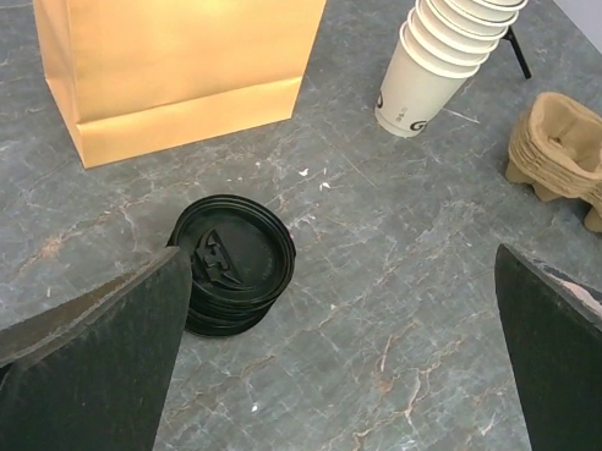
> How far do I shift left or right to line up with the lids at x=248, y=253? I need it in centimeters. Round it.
Left 7 centimetres.
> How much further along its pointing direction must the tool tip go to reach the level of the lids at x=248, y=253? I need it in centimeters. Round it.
Roughly 14 centimetres.
